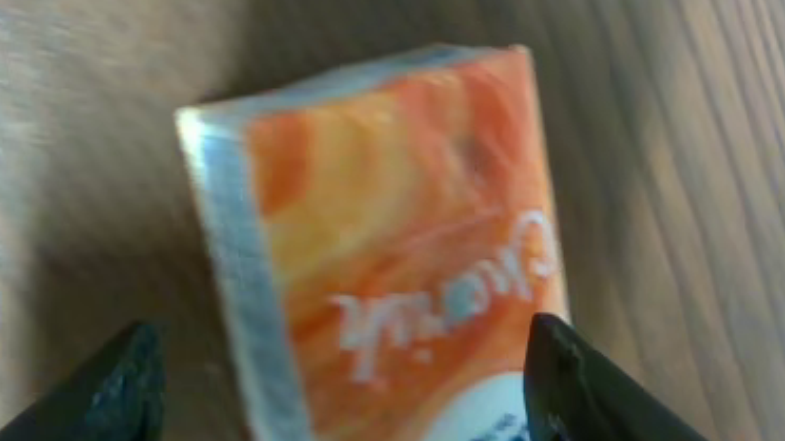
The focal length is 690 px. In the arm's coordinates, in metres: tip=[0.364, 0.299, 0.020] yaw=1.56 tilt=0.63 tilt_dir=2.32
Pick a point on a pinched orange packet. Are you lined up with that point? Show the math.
Pinched orange packet: pixel (370, 171)
Going straight down, the gripper lands at: (332, 378)
Offset right in the image ≈ 0.004 m
Offset up in the image ≈ 0.029 m
Image right, in the arm's axes = (cos(yaw), sin(yaw)) = (cos(1.56), sin(1.56)) = (0.011, 1.000)
Image up, in the arm's axes = (-sin(yaw), cos(yaw)) = (-1.000, 0.011)
Move = offset right × image right + offset up × image up = 0.004 × (0.011, 1.000) + 0.029 × (-1.000, 0.011) = (-0.029, 0.004) m
New position = tip + move = (0.364, 0.299) + (-0.029, 0.004) = (0.335, 0.303) m
Distance to move = √((-0.029)² + 0.004²) = 0.029 m
Lined up (within 0.02 m)? 0.029 ≥ 0.02, so no
